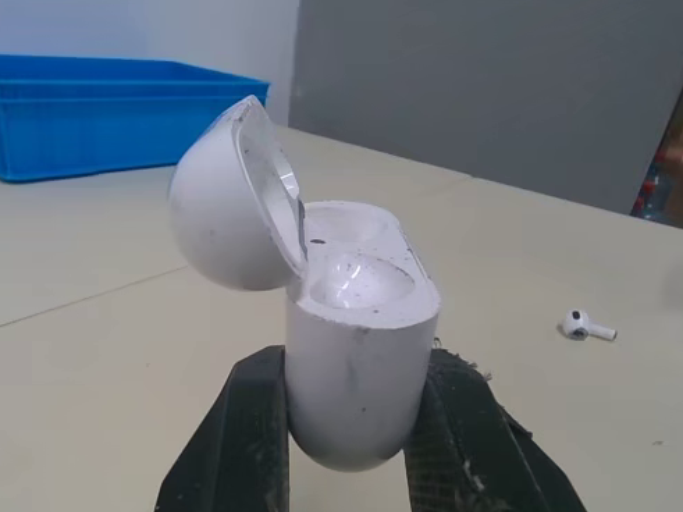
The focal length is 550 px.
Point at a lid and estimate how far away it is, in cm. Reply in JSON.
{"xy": [235, 203], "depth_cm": 6.6}
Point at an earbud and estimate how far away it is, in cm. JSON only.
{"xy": [579, 326], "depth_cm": 30.2}
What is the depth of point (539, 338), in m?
0.304
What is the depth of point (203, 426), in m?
0.069
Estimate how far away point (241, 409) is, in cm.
7.0
